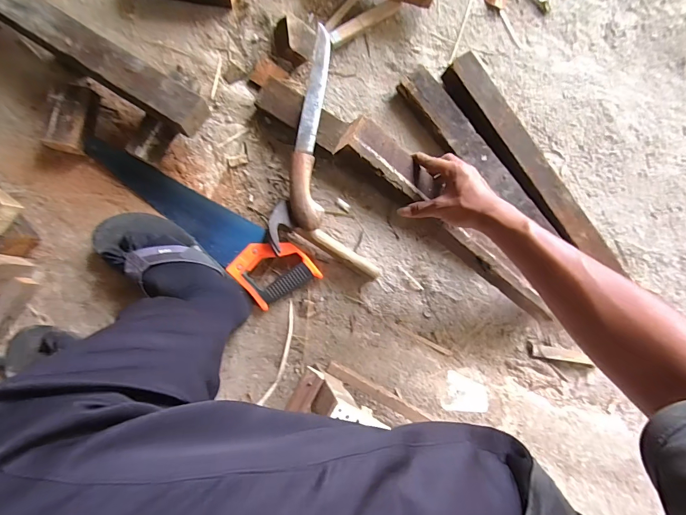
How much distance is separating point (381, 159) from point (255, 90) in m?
0.34

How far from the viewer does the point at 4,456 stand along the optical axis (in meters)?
0.17

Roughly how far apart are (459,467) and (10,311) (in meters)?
0.68

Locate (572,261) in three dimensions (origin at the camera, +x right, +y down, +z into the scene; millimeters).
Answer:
(231, 4, 373)

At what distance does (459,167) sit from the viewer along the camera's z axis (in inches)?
18.67

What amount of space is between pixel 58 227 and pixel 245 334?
35.9cm

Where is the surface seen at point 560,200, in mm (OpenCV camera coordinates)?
(408, -106, 692)

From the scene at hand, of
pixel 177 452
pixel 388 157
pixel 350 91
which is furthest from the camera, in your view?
pixel 350 91

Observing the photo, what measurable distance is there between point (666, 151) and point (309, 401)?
0.88 meters

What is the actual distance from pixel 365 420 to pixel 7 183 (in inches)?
26.87

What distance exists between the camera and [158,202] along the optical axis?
0.63 meters

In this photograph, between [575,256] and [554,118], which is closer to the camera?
[575,256]

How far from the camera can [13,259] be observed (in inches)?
22.25

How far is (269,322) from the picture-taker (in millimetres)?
661

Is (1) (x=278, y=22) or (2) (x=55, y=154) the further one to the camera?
(1) (x=278, y=22)

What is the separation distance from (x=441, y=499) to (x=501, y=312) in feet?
1.68

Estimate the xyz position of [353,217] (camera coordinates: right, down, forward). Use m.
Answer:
(0.020, -0.076, 0.695)

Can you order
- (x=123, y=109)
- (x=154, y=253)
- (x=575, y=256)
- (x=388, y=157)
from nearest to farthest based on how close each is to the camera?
(x=575, y=256)
(x=388, y=157)
(x=154, y=253)
(x=123, y=109)

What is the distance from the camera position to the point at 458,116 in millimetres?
700

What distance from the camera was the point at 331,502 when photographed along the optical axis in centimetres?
23.0

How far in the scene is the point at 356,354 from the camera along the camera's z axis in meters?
0.67

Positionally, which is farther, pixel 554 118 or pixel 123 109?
pixel 554 118

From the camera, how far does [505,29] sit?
0.77 meters
